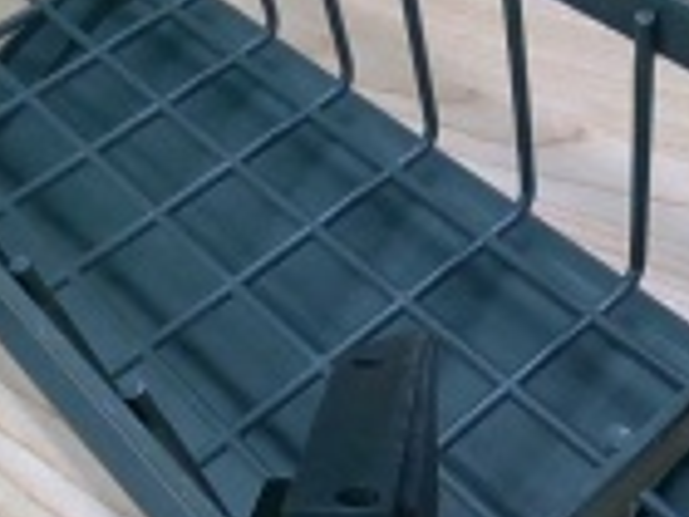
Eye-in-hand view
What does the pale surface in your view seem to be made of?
Wood, or a wood-look material
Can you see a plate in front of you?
No, there is no plate in view.
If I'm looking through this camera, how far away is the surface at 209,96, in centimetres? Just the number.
29
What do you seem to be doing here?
I seem to be reaching over or into a dark wire basket, perhaps to place or pick up something.
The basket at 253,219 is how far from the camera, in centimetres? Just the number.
26
